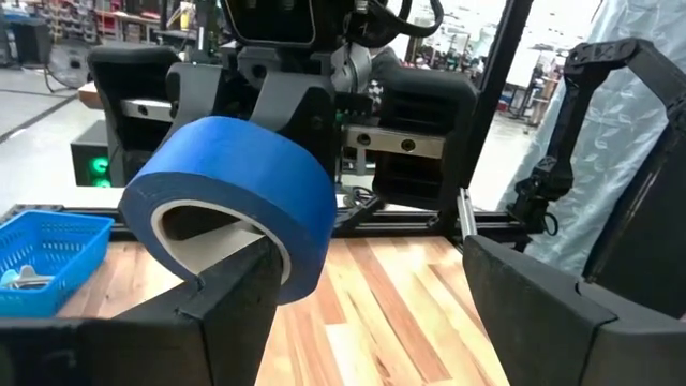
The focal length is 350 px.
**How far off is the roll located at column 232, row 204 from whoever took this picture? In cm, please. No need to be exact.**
9 cm

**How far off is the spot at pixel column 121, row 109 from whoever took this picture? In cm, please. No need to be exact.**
19 cm

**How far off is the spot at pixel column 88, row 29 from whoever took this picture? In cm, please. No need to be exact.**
422 cm

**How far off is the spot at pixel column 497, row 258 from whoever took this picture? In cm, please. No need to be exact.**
9 cm

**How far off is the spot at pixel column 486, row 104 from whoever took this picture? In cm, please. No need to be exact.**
62 cm

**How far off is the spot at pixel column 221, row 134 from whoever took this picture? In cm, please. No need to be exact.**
10 cm

